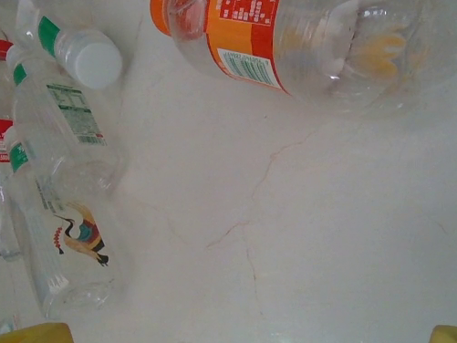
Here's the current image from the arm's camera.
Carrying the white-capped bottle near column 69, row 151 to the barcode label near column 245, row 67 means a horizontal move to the right in the frame.
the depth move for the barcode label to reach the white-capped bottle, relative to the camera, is farther
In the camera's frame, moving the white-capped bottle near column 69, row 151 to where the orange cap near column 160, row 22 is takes 82 mm right, 64 mm up and 61 mm back.
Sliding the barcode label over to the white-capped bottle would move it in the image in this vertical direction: down.
